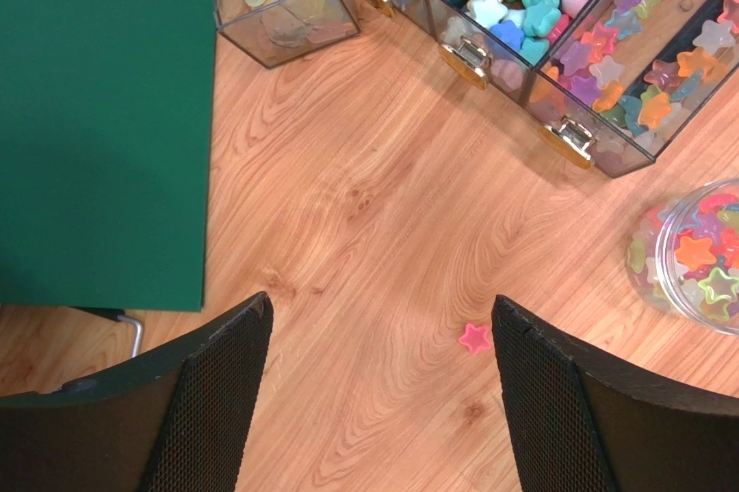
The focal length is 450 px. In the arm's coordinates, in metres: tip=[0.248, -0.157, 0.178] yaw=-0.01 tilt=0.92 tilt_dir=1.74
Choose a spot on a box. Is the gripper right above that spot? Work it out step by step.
Box: at (277, 29)
Going straight down, the gripper lands at: (436, 284)
Error right in the image ≈ -0.101 m
Error up in the image ≈ 0.170 m
Image right, in the arm's axes = (cos(yaw), sin(yaw)) = (cos(-0.01), sin(-0.01)) = (1.000, -0.010)
Image up, in the arm's axes = (-sin(yaw), cos(yaw)) = (0.010, 1.000)
Move = error right × image right + error up × image up = -0.101 × (1.000, -0.010) + 0.170 × (0.010, 1.000) = (-0.099, 0.171) m
Goal = tip + move = (0.248, -0.157) + (-0.099, 0.171) = (0.149, 0.014) m
Length of the move = √((-0.099)² + 0.171²) = 0.198 m
Lined up (within 0.02 m)? 0.198 ≥ 0.02, so no
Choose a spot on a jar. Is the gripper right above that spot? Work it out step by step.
Jar: at (696, 226)
Going straight down, the gripper lands at: (436, 284)
Error right in the image ≈ 0.146 m
Error up in the image ≈ 0.036 m
Image right, in the arm's axes = (cos(yaw), sin(yaw)) = (cos(-0.01), sin(-0.01)) = (1.000, -0.010)
Image up, in the arm's axes = (-sin(yaw), cos(yaw)) = (0.010, 1.000)
Move = error right × image right + error up × image up = 0.146 × (1.000, -0.010) + 0.036 × (0.010, 1.000) = (0.146, 0.035) m
Goal = tip + move = (0.248, -0.157) + (0.146, 0.035) = (0.394, -0.122) m
Length of the move = √(0.146² + 0.035²) = 0.150 m
Lined up (within 0.02 m)? 0.150 ≥ 0.02, so no
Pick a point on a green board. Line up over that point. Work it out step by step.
Green board: at (76, 77)
Going straight down, the gripper lands at: (436, 284)
Error right in the image ≈ -0.278 m
Error up in the image ≈ 0.157 m
Image right, in the arm's axes = (cos(yaw), sin(yaw)) = (cos(-0.01), sin(-0.01)) = (1.000, -0.010)
Image up, in the arm's axes = (-sin(yaw), cos(yaw)) = (0.010, 1.000)
Move = error right × image right + error up × image up = -0.278 × (1.000, -0.010) + 0.157 × (0.010, 1.000) = (-0.276, 0.160) m
Goal = tip + move = (0.248, -0.157) + (-0.276, 0.160) = (-0.028, 0.003) m
Length of the move = √((-0.276)² + 0.160²) = 0.319 m
Lined up before moving (within 0.02 m)? 0.319 ≥ 0.02, so no
